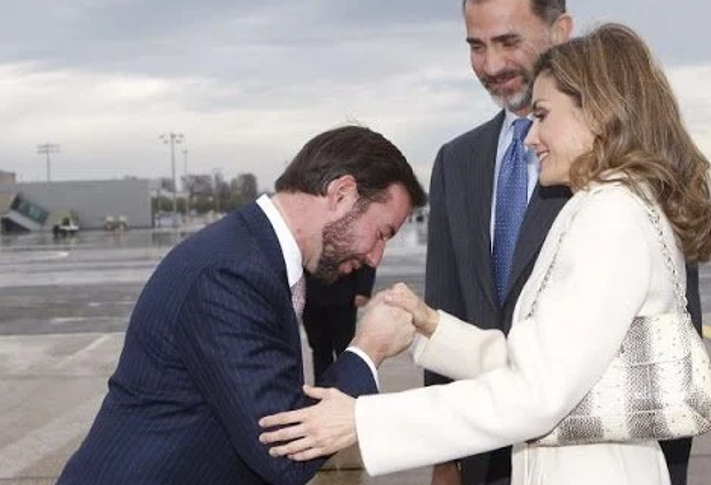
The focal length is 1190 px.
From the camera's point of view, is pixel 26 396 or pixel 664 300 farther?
pixel 26 396

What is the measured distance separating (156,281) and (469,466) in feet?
4.14

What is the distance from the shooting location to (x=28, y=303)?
1753cm

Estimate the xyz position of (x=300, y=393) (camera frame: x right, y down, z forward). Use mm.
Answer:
(-101, 279, 2192)

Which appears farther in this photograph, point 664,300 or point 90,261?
point 90,261

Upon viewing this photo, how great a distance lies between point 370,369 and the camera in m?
2.34

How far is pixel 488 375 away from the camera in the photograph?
7.02 feet

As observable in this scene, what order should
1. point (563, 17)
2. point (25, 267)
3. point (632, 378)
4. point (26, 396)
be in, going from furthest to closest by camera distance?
point (25, 267)
point (26, 396)
point (563, 17)
point (632, 378)

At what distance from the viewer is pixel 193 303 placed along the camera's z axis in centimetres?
216

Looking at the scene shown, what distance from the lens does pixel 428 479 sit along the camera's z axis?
6.44 meters

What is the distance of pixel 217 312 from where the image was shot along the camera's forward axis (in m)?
2.13

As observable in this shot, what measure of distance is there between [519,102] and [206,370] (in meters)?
1.45

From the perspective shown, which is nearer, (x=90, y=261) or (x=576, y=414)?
(x=576, y=414)

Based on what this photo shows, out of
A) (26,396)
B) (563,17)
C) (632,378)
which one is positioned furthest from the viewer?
(26,396)

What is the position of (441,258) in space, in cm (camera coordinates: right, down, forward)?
(25, 5, 339)

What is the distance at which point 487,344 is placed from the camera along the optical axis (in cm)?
276

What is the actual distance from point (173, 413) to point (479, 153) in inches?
55.7

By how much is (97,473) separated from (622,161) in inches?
45.3

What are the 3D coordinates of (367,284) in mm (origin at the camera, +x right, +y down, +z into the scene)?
(67, 228, 6496)

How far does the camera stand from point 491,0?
327 centimetres

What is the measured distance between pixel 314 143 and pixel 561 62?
52cm

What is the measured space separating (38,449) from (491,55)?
16.9 ft

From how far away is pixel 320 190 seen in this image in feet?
7.62
